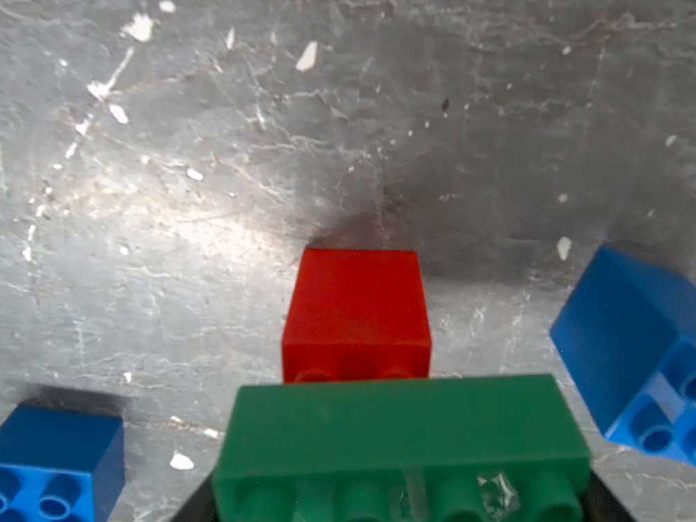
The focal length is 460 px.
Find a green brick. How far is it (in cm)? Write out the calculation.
Pixel: (383, 486)
Edges: (218, 504), (585, 486)
Size in pixels = √((585 - 218)² + (504 - 486)²) = 367 px
Real size ≈ 6.0 cm
Depth = focal length × real size / size in pixels = 460 × 6.0 / 367 = 7.5 cm
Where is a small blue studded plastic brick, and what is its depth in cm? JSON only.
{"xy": [673, 374], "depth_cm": 10.4}
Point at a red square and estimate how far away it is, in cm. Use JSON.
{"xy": [356, 325], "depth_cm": 10.2}
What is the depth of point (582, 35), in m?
0.111
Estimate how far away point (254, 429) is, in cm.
7.8
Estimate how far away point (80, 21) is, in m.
0.103
